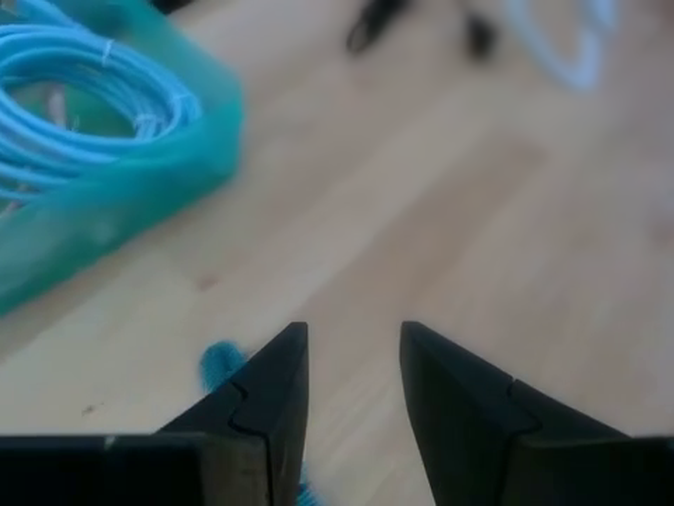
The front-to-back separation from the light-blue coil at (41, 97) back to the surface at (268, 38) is 0.121 m.
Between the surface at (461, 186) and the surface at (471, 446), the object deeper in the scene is the surface at (461, 186).
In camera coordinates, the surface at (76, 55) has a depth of 0.292 m.
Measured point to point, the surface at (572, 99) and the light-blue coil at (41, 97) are 0.399 m apart.
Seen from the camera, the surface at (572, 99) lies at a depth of 0.383 m.
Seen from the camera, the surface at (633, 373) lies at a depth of 0.256 m.
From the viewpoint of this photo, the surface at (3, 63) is 0.254 m away.
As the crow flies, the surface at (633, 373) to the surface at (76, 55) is 0.391 m.
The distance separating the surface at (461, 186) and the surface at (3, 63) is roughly 0.298 m.
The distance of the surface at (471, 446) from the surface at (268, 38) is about 0.413 m.
